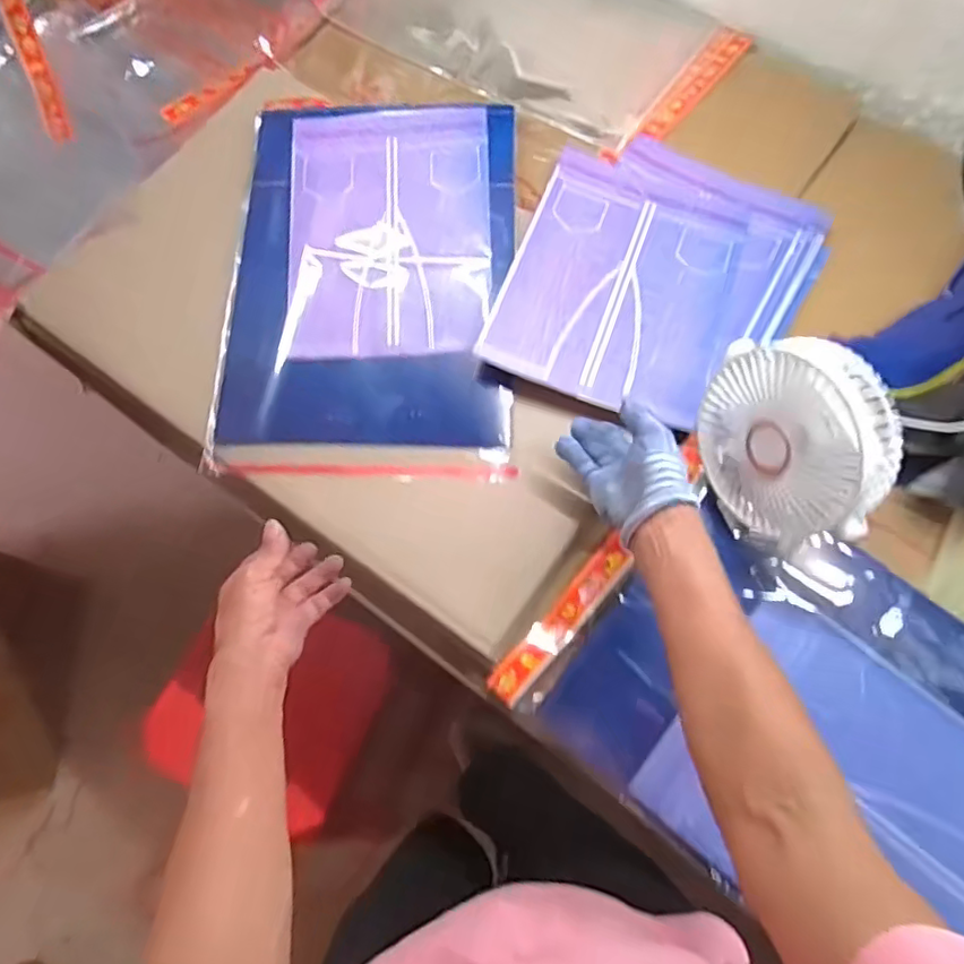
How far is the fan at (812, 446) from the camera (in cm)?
50.8
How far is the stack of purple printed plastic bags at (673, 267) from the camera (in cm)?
65.9
